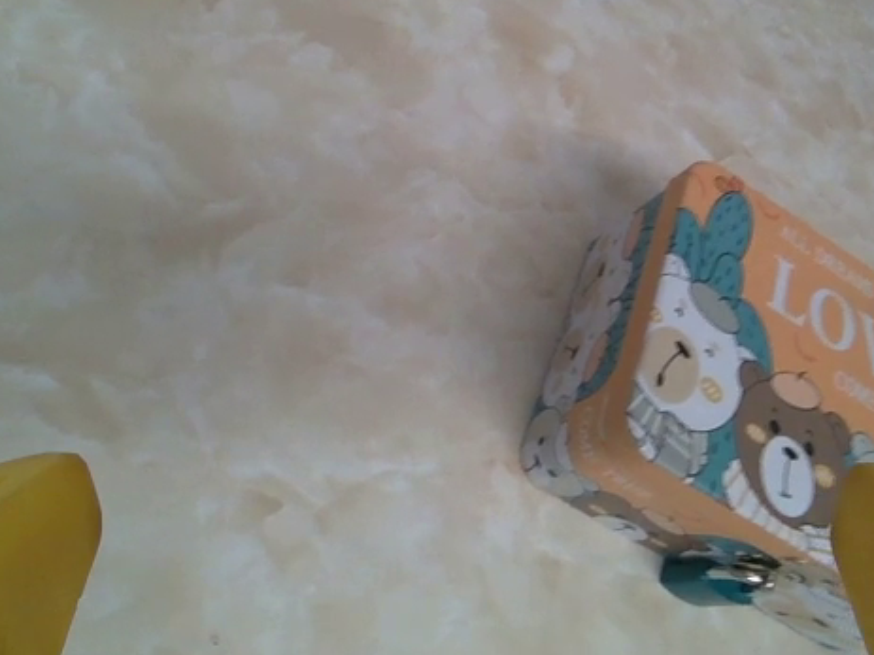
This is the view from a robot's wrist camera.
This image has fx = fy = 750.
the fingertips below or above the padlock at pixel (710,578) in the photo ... Above
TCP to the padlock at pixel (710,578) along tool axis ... 11.8 centimetres
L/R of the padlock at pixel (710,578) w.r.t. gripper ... Right
